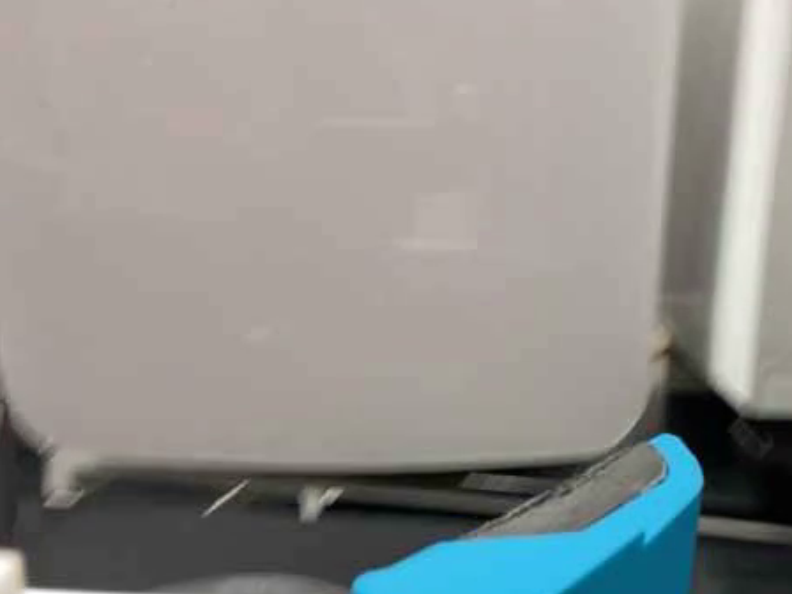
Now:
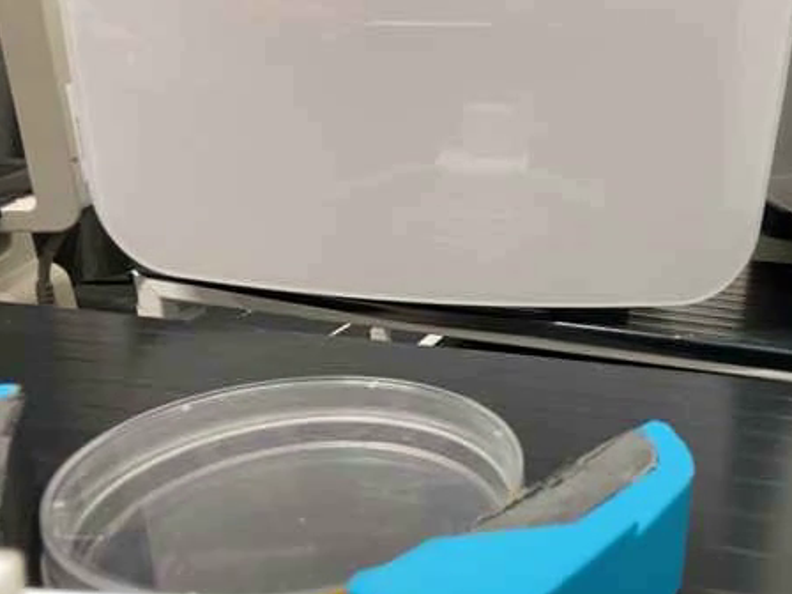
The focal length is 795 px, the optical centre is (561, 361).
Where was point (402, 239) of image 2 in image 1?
[320, 404]
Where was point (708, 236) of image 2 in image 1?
[605, 391]
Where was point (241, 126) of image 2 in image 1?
[164, 309]
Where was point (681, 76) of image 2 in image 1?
[570, 256]
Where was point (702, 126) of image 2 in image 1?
[592, 297]
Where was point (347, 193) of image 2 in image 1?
[266, 365]
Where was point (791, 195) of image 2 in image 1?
[684, 341]
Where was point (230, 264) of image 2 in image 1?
[153, 434]
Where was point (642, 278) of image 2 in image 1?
[548, 431]
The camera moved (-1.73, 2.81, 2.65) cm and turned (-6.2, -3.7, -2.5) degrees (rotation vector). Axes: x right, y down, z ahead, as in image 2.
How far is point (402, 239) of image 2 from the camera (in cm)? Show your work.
Match in image 1: (320, 404)
Lens distortion: small
Without the rotation = (320, 404) rotated by (6.2, 3.7, 2.5) degrees = (375, 309)
Parallax in y = 309 − 239 = 70 px
Pixels from centre = 309 − 361 = -52 px
Depth = (focal length × move down − pixels from centre × move ahead) ÷ parallax = (795 × 2.81 − (-52) × 2.65) ÷ 70 = (2233.95 − (-137.8)) ÷ 70 = 2371.75 ÷ 70 = 33.9 cm
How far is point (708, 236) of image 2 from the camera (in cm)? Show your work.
Match in image 1: (605, 391)
Lens distortion: small
Without the rotation = (605, 391) rotated by (6.2, 3.7, 2.5) degrees = (657, 308)
Parallax in y = 308 − 236 = 72 px
Pixels from centre = 308 − 361 = -53 px
Depth = (focal length × move down − pixels from centre × move ahead) ÷ parallax = (795 × 2.81 − (-53) × 2.65) ÷ 72 = (2233.95 − (-140.45)) ÷ 72 = 2374.4 ÷ 72 = 33.0 cm
